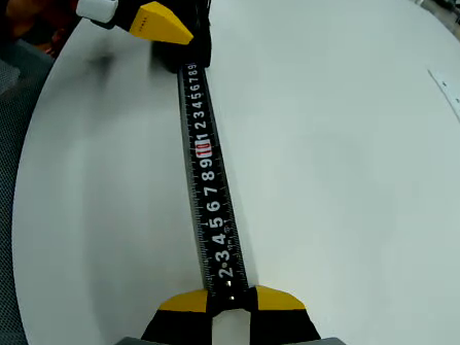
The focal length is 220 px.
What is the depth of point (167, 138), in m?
0.16
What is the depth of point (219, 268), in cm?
10.9
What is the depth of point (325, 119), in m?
0.16
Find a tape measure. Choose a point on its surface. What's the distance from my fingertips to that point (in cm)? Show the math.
Where the fingertips would meet: at (239, 280), depth ≈ 12.5 cm
Tape measure: at (215, 229), depth ≈ 11.7 cm
Ahead = object depth − fingertip depth = 11.7 − 12.5 = -0.8 cm
Right of the fingertips ≈ -1.3 cm
Down from the fingertips ≈ -3.5 cm
Straight-line distance = √(ahead² + right² + down²) = √((-0.8)² + (-1.3)² + (-3.5)²) = 3.8 cm
